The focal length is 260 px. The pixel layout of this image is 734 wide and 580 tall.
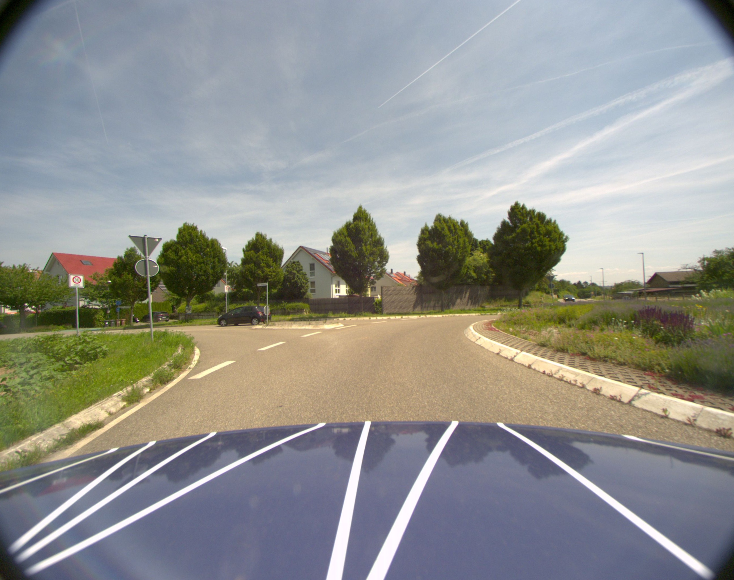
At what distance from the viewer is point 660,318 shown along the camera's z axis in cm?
501

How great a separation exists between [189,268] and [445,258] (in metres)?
23.2

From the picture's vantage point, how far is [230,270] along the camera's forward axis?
103 feet

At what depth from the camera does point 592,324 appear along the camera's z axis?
279 inches

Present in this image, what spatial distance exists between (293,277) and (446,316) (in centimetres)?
1786

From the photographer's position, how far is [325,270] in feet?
127

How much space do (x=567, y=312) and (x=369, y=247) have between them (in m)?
13.7

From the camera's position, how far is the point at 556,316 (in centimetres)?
975

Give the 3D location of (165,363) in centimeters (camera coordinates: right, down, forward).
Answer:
(-502, 175, 638)

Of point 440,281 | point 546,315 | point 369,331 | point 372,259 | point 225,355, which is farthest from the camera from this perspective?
point 440,281

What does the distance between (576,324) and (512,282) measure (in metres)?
20.0

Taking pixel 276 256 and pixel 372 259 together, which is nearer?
pixel 372 259

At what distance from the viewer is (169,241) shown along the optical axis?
983 inches

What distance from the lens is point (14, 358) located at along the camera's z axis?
35.3 ft

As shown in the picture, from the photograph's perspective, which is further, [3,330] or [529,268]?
[3,330]

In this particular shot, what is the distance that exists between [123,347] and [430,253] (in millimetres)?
20434

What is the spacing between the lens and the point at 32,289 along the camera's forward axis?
1084 inches

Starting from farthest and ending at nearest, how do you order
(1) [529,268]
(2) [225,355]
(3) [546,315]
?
1. (1) [529,268]
2. (3) [546,315]
3. (2) [225,355]

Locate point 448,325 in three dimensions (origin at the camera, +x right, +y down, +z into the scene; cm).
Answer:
(417, 169, 1340)

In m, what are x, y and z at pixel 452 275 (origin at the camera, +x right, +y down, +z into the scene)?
(7.70, -1.64, 23.73)

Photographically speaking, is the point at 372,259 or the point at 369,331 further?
the point at 372,259

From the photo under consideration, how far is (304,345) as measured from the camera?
9.34 meters

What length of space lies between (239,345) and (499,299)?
1287 inches
